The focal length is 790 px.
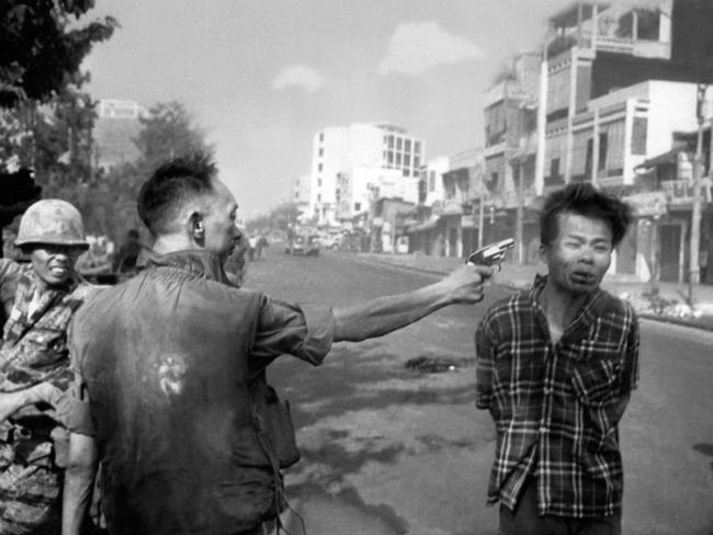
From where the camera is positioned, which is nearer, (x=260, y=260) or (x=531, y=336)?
(x=531, y=336)

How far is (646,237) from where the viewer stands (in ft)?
100

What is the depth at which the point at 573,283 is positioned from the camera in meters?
2.61

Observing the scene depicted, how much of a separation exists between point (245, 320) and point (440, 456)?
3.94 meters

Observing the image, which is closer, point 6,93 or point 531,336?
point 531,336

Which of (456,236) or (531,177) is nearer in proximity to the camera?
(531,177)

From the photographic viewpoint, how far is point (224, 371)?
1905 mm

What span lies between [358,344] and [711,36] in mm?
35974

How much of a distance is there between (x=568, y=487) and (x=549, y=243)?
0.81m

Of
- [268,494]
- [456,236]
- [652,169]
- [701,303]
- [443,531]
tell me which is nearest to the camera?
[268,494]

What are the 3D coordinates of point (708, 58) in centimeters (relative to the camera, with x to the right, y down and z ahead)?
(1698, -1009, 3831)

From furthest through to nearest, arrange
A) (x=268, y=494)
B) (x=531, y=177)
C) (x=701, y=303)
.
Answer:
1. (x=531, y=177)
2. (x=701, y=303)
3. (x=268, y=494)

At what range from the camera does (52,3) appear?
7898 millimetres

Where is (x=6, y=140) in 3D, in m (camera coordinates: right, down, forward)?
(-8.87, -3.21, 20.08)

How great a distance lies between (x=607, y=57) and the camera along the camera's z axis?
37719mm

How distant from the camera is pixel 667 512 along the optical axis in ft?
14.7

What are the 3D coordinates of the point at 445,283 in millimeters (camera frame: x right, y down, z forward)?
(235, 42, 2088)

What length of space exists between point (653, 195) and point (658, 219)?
3.54ft

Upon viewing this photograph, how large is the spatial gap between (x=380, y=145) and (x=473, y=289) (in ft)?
150

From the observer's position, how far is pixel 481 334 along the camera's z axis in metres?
2.74

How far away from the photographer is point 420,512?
4.37m

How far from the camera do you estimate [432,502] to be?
4.54m

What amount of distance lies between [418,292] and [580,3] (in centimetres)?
4083
